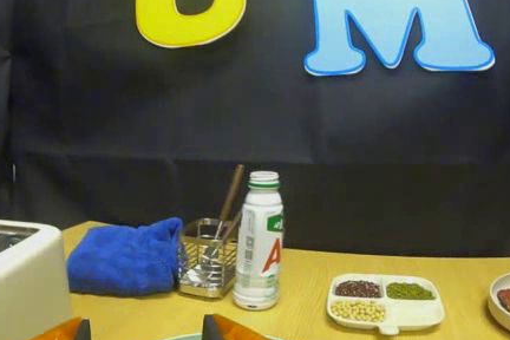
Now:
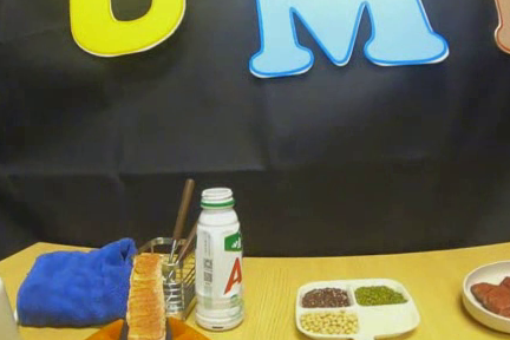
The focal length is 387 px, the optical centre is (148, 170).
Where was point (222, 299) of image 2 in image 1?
[260, 277]
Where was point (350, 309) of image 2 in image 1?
[379, 301]
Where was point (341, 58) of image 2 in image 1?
[392, 61]
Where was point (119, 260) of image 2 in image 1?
[166, 236]
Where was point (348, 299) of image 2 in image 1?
[380, 292]
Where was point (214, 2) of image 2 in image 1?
[273, 2]
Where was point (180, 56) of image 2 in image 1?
[238, 50]
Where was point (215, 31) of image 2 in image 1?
[273, 29]
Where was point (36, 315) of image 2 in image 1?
[82, 281]
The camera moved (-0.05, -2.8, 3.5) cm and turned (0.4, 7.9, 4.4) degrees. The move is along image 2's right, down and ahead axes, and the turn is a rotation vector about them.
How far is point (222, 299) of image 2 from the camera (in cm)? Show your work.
Same point in image 1: (260, 277)
Lens distortion: too large to triangulate
Depth by eye: about 44.0 cm
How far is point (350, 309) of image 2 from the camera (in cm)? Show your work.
Same point in image 1: (379, 301)
Lens distortion: too large to triangulate
Depth by eye: about 41.7 cm
